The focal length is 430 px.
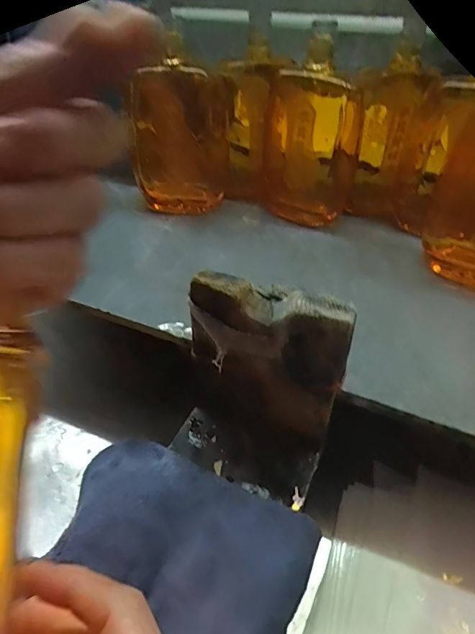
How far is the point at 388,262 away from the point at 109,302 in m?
0.30

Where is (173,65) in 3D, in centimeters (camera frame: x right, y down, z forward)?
(-6.5, -25.3, 43.1)

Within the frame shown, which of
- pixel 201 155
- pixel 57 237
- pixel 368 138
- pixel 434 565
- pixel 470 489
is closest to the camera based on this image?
pixel 57 237

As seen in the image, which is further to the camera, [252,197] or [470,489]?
[252,197]

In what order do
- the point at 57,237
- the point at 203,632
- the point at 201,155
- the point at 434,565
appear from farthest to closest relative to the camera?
the point at 201,155 > the point at 434,565 > the point at 203,632 > the point at 57,237

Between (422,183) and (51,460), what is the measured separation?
51.5 centimetres

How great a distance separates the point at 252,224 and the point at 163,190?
120 mm

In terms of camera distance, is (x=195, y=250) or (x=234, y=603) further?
(x=195, y=250)

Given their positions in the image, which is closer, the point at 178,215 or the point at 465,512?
the point at 465,512

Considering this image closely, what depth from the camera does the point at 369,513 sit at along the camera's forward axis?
38.2 cm

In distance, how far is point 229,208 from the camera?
1.780ft

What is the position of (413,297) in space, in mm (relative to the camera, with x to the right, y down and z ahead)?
(178, -20, 433)

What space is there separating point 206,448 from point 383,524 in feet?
0.56

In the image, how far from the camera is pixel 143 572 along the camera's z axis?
0.26 metres

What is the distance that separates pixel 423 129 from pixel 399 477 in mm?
369

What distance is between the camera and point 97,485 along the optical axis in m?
0.30

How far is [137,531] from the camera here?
0.905 feet

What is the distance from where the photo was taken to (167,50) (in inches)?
17.10

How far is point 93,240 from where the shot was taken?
39.7 centimetres

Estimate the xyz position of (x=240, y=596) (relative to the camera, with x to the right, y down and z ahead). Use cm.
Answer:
(0.1, 15.8, 24.2)

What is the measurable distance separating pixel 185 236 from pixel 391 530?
0.37 m

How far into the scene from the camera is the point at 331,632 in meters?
0.31

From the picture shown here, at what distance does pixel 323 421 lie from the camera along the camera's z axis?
34.0cm
